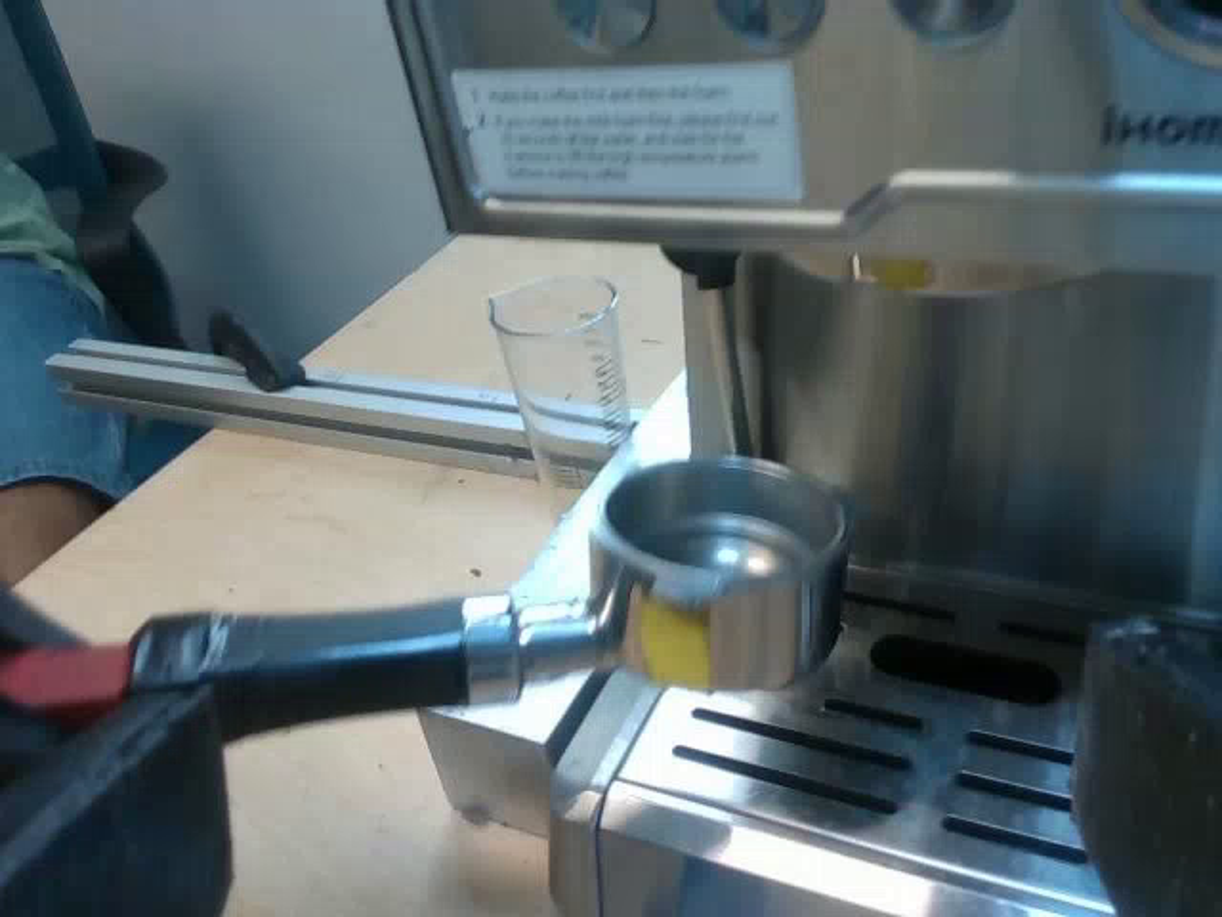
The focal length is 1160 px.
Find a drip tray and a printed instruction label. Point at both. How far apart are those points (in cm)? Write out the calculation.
Drip tray: at (898, 784), depth ≈ 32.2 cm
Printed instruction label: at (592, 132), depth ≈ 22.8 cm
Offset in the image plane ≈ 17.2 cm
Depth offset = 32.2 - 22.8 = 9.4 cm
Distance = sqrt(offset in the image plane^2 + depth offset^2) = sqrt(17.2^2 + 9.4^2) = 19.6 cm
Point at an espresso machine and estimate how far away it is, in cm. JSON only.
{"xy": [936, 214], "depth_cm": 20.8}
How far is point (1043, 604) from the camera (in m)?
0.37
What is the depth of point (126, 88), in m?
1.48
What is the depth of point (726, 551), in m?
0.32
